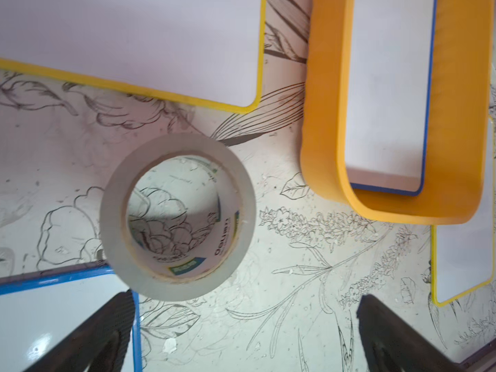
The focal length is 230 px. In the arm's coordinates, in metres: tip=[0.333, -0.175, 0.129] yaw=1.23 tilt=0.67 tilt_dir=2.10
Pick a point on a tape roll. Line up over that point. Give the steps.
Tape roll: pixel (172, 258)
Spot straight below the gripper: (186, 241)
Offset right in the image ≈ -0.012 m
Offset up in the image ≈ -0.010 m
Image right, in the arm's axes = (cos(yaw), sin(yaw)) = (cos(1.23), sin(1.23)) = (0.334, 0.942)
Image up, in the arm's axes = (-sin(yaw), cos(yaw)) = (-0.942, 0.334)
Move = offset right · image right + offset up · image up = -0.012 · (0.334, 0.942) + (-0.010) · (-0.942, 0.334) = (0.005, -0.015) m
Goal = tip + move = (0.333, -0.175) + (0.005, -0.015) = (0.338, -0.190) m
Distance to move = √(0.005² + (-0.015)²) = 0.016 m
Already lined up (within 0.02 m)? 0.016 < 0.02, so yes
